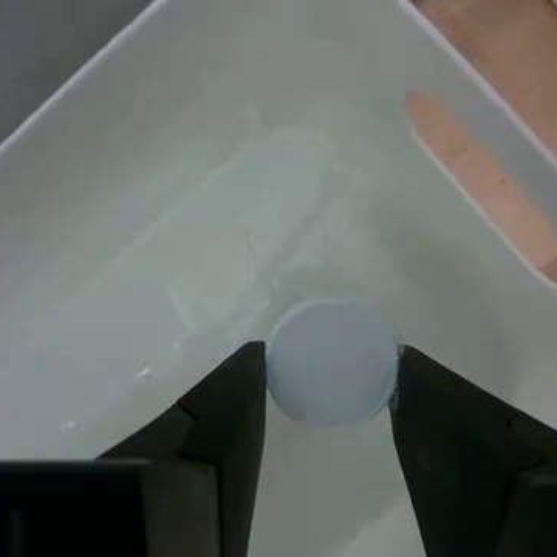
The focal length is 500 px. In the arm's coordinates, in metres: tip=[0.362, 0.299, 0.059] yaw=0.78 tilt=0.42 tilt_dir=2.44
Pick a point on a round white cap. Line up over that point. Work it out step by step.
Round white cap: pixel (328, 359)
Going straight down, the gripper lands at: (332, 371)
Error right in the picture ≈ -0.001 m
Error up in the picture ≈ 0.003 m
Picture right, in the arm's axes = (cos(yaw), sin(yaw)) = (cos(0.78), sin(0.78)) = (0.711, 0.703)
Picture up, in the arm's axes = (-sin(yaw), cos(yaw)) = (-0.703, 0.711)
Move = error right × picture right + error up × picture up = -0.001 × (0.711, 0.703) + 0.003 × (-0.703, 0.711) = (-0.003, 0.001) m
Target = tip + move = (0.362, 0.299) + (-0.003, 0.001) = (0.359, 0.300) m
Distance to move = √((-0.003)² + 0.001²) = 0.003 m
Lined up before moving (within 0.02 m)? 0.003 < 0.02, so yes
